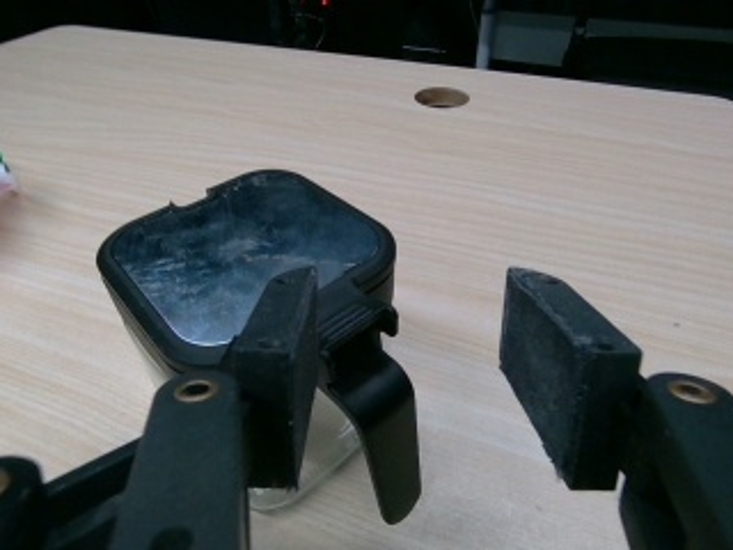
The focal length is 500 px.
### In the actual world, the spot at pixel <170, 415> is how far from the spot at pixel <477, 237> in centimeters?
25 cm

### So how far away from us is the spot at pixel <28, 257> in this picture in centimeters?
29 cm

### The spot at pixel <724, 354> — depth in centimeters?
22 cm

